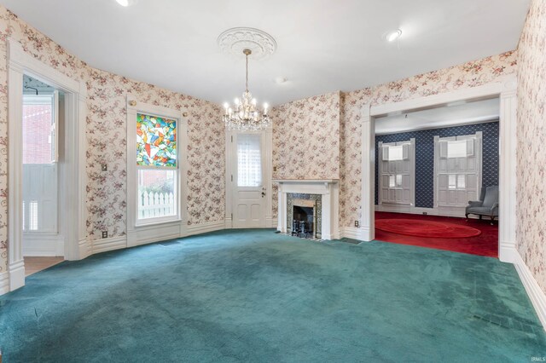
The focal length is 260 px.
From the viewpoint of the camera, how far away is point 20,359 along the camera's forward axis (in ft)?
5.04

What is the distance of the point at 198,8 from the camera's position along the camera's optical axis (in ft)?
8.13

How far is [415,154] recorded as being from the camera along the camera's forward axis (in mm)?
8422

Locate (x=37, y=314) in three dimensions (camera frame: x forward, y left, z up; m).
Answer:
(2.08, 1.91, -1.08)

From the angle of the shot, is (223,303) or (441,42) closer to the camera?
(223,303)

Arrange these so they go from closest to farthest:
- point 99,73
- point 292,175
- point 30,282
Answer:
point 30,282, point 99,73, point 292,175

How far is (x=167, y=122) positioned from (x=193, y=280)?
3.22 m

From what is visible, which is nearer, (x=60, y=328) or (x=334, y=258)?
(x=60, y=328)

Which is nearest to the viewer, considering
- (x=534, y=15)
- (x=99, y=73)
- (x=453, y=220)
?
(x=534, y=15)

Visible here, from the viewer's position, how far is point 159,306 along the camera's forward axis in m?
2.20

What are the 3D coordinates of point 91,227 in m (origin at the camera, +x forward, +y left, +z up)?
(3.79, 2.69, -0.69)

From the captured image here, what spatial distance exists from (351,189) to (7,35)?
494 centimetres

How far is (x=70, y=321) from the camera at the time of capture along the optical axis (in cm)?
196

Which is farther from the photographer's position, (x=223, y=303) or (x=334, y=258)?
(x=334, y=258)

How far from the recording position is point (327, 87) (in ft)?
15.0

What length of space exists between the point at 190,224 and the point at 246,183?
1463 mm

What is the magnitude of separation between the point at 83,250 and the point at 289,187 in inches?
140

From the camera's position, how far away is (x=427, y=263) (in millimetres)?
3303

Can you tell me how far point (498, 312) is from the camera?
2070mm

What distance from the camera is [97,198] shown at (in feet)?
12.7

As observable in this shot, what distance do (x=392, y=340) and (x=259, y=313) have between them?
0.97m

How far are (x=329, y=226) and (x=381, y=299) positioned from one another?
236 cm

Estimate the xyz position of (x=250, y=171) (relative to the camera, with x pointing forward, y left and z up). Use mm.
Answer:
(5688, 503, 218)
